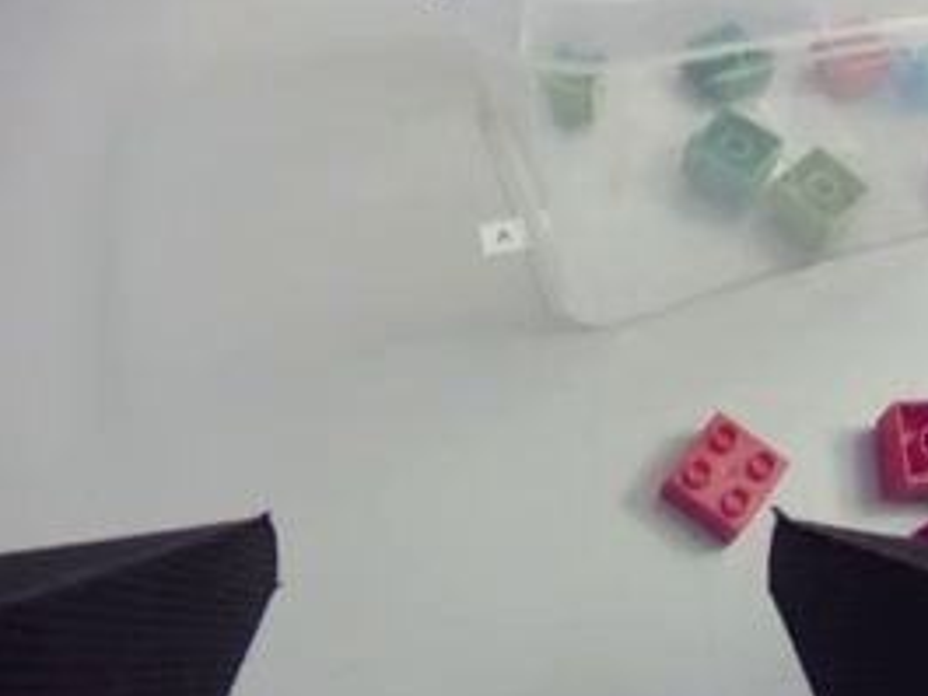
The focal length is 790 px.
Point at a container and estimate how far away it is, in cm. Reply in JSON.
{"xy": [590, 253], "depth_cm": 25.0}
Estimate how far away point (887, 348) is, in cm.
29.6
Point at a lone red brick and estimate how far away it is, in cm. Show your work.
Position in the image: (726, 473)
Opposite edges: (688, 523), (753, 436)
Apparent span = sqrt((753 - 688)^2 + (523 - 436)^2) = 109 px
Real span: about 3.7 cm
Distance from the camera = focal length * real span / apparent span = 790 * 3.7 / 109 = 26.8 cm
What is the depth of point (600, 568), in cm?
26.2
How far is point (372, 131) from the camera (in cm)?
35.9
